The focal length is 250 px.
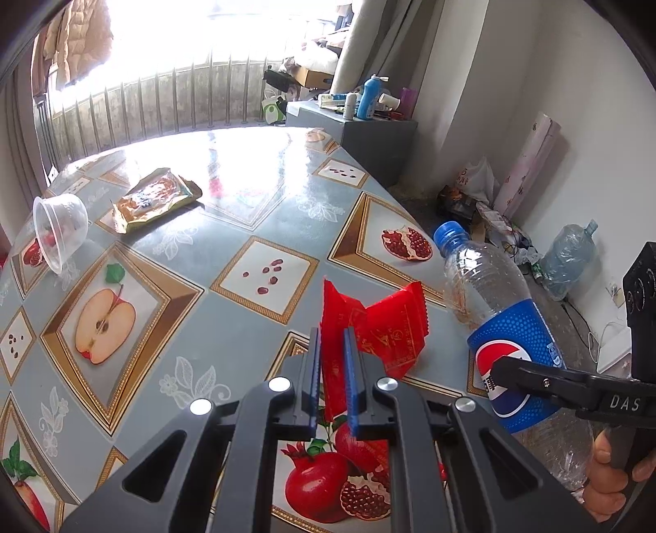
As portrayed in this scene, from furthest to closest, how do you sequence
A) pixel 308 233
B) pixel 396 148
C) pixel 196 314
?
pixel 396 148 > pixel 308 233 > pixel 196 314

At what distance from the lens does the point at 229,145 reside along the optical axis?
34.3cm

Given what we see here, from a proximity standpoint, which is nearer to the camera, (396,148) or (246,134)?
(246,134)

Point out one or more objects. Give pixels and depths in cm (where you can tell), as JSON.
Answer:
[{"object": "grey cabinet", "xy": [369, 131], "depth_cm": 86.6}, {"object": "clear plastic cup", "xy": [62, 230]}, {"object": "large water jug", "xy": [570, 254]}, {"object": "red snack wrapper", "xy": [381, 328], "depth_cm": 14.2}, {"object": "yellow-orange snack bag", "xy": [156, 197], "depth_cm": 22.4}, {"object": "fruit-patterned table", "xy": [197, 254], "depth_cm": 19.5}]

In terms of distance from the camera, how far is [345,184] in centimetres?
30.3

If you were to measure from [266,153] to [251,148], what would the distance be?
3.3cm

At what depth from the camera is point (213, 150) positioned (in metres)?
0.33

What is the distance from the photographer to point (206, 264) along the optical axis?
19.1 centimetres

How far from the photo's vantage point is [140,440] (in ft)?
0.31

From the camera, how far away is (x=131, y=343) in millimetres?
134

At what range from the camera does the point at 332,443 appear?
0.399 feet

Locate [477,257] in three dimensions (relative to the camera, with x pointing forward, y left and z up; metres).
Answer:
(0.156, -0.106, 0.014)

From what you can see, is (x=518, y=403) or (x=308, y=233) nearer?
(x=518, y=403)

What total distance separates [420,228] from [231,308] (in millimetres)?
220

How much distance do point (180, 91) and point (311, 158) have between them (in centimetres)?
192.4

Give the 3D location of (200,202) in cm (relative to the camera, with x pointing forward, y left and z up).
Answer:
(24.1, 13.8, 8.1)

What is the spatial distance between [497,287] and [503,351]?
0.138 feet

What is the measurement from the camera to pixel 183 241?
202 millimetres
